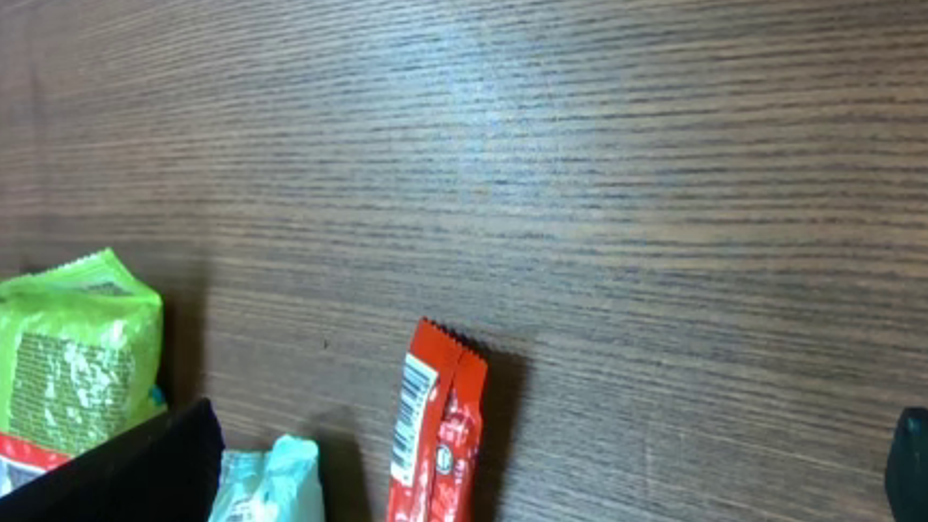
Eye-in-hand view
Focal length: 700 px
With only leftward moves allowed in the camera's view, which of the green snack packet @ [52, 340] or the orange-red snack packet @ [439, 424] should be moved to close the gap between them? the orange-red snack packet
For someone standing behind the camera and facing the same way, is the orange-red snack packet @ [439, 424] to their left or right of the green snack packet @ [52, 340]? right
